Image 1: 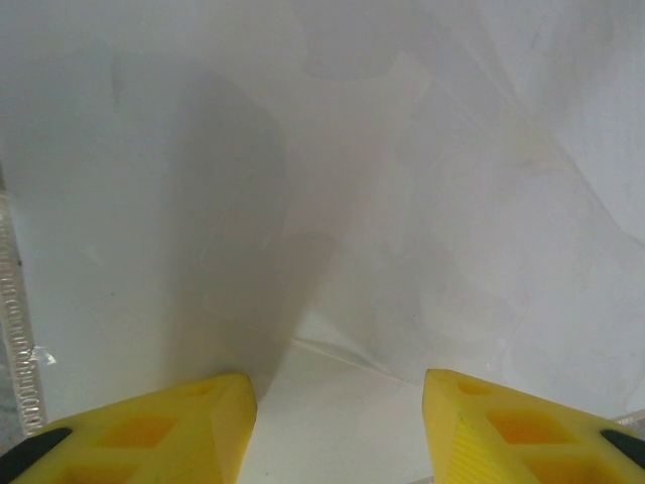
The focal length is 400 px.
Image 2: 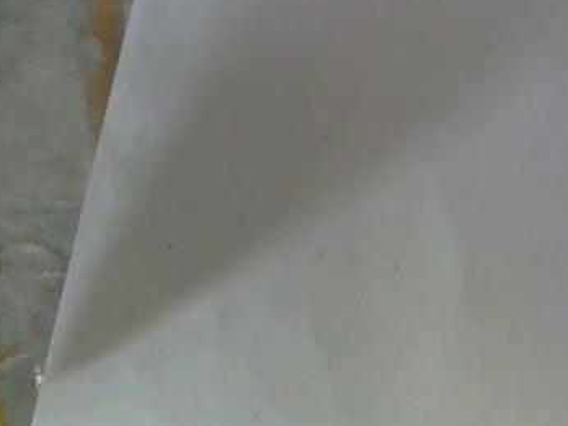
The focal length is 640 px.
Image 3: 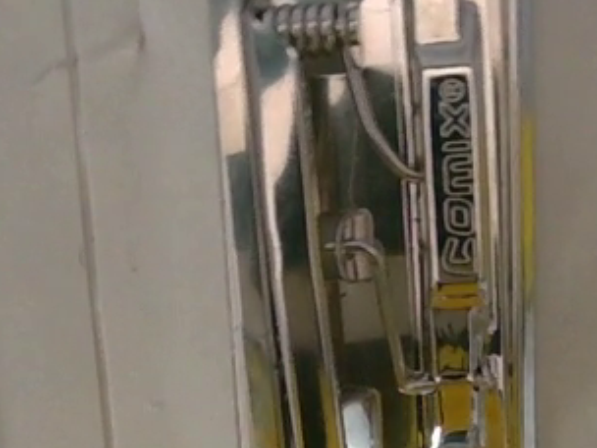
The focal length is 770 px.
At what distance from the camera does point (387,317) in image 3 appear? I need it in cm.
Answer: 10.3 centimeters
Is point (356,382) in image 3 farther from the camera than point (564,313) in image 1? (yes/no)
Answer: no
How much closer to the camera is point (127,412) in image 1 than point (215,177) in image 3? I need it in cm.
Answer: 3.2 centimeters
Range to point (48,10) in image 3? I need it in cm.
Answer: 10.3 centimeters
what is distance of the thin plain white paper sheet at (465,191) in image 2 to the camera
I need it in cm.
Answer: 10.4 centimeters
